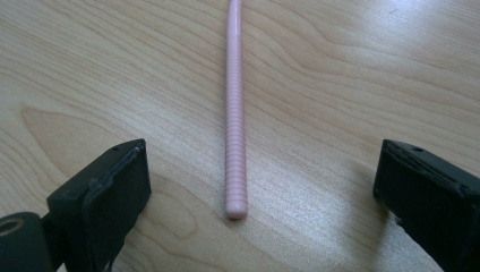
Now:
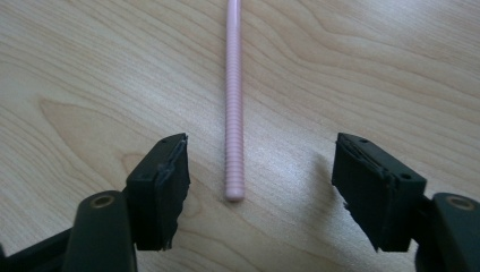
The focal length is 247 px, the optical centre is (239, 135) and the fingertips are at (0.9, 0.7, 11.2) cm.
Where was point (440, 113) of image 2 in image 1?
[458, 122]
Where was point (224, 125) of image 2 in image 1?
[224, 134]
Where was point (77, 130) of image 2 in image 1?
[60, 140]
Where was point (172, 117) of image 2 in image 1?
[167, 126]
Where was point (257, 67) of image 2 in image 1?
[259, 76]
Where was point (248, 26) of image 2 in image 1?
[248, 37]
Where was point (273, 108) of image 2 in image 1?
[277, 116]
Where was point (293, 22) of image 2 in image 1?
[295, 33]
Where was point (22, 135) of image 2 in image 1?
out of view
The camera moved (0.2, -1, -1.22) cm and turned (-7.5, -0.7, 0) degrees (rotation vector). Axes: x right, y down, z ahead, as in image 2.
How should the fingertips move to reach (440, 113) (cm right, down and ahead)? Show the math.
Match in image 1: (458, 122)
Lens distortion: small
Corrected for the turn = (458, 122) rotated by (7.5, 0.7, 0) degrees = (467, 89)
Parallax in x = 467 - 440 = 27 px
Pixels from centre = 467 - 239 = 228 px
Depth = (focal length · move right - pixels from centre · move ahead) / parallax = (247 · 0.2 - 228 · (-1.22)) / 27 = (49.4 - (-278.16)) / 27 = 327.56 / 27 = 12.1 cm
Right of the camera ≈ 10.0 cm
Down from the camera ≈ -1.1 cm
From the fingertips = (right, down, depth) - fingertips = (10.0, -1.1, 12.1) - (0.9, 0.7, 11.2) = (9.1, -1.8, 0.9) cm
If I closed now, would that point be between the fingertips? no
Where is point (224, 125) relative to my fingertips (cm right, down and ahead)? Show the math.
Match in image 1: (224, 134)
Lens distortion: small
Corrected for the turn = (224, 134) rotated by (7.5, 0.7, 0) degrees = (227, 101)
Parallax in y = 101 - 125 = -24 px
Pixels from centre = 101 - 135 = -34 px
Depth = (focal length · move down - pixels from centre · move ahead) / parallax = (247 · (-1) - (-34) · (-1.22)) / (-24) = (-247 - 41.48) / (-24) = -288.48 / (-24) = 12.0 cm
Right of the camera = (x - centre x) · depth / focal length = (224 - 239) · 12.0 / 247 = -0.7 cm
Down from the camera = (y - centre y) · depth / focal length = (125 - 135) · 12.0 / 247 = -0.5 cm
From the fingertips = (right, down, depth) - fingertips = (-0.7, -0.5, 12.0) - (0.9, 0.7, 11.2) = (-1.6, -1.2, 0.8) cm
If I closed now, would that point be between the fingertips? maybe
